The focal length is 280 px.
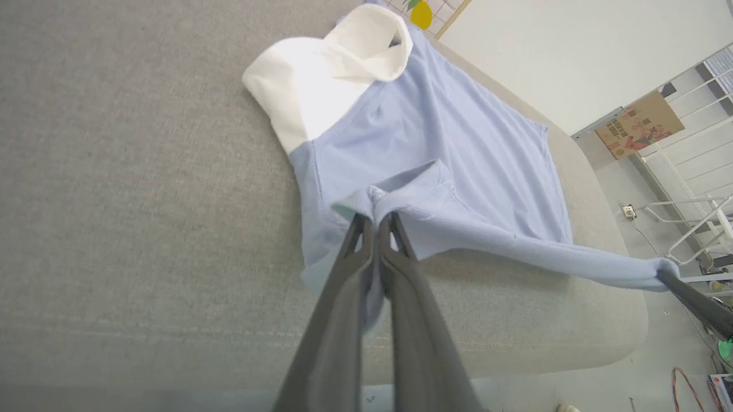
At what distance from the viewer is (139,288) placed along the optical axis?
15.6 cm

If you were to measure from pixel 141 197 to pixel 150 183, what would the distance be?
0.034 ft

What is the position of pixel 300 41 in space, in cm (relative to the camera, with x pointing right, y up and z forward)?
(-5.1, 12.2, 21.9)

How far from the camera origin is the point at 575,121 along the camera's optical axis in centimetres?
155.5

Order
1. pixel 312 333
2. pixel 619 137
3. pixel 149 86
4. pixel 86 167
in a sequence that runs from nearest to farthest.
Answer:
pixel 312 333 < pixel 86 167 < pixel 149 86 < pixel 619 137

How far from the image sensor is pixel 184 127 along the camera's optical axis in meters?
0.195

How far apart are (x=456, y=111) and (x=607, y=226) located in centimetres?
43.0

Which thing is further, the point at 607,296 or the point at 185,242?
the point at 607,296

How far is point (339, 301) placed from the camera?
2.64 inches

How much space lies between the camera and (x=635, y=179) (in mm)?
2474

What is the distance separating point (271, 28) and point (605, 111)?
1.884 m

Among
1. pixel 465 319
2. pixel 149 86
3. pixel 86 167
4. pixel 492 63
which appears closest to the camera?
pixel 86 167

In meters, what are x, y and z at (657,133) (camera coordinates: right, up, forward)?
(2.377, 0.513, 2.161)

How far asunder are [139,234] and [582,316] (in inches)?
20.03

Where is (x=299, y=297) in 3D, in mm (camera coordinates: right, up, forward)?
(-47, -73, 201)

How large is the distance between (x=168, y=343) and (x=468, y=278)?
25.7 centimetres

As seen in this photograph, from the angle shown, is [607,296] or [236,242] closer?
[236,242]

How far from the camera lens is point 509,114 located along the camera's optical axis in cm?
45.2

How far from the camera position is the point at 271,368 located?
0.616 feet

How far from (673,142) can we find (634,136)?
0.730 metres

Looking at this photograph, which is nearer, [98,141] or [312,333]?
[312,333]

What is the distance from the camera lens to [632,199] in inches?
83.21

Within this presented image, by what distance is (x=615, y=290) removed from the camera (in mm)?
449
